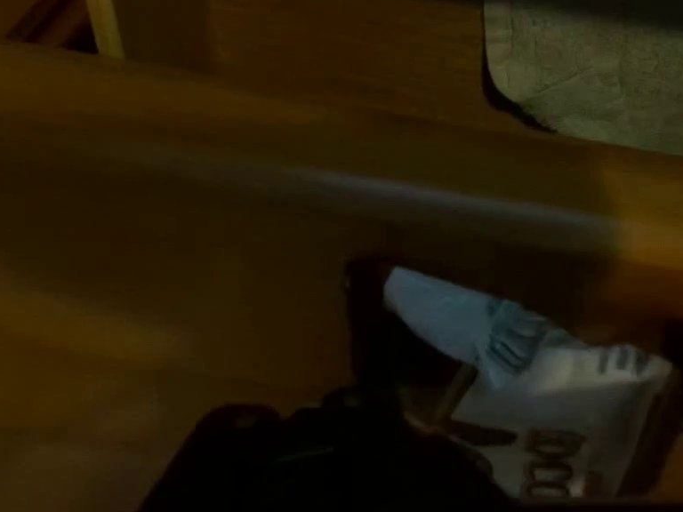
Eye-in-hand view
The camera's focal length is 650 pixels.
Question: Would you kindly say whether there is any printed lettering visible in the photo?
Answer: Yes, there is.

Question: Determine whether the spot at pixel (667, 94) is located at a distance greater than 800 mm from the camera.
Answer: No.

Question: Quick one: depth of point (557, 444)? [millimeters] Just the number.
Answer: 152

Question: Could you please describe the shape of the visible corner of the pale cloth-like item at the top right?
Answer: Rounded

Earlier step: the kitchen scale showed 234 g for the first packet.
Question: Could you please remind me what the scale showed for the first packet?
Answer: 234 g

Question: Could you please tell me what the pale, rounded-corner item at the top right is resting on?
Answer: A brown wooden-looking surface

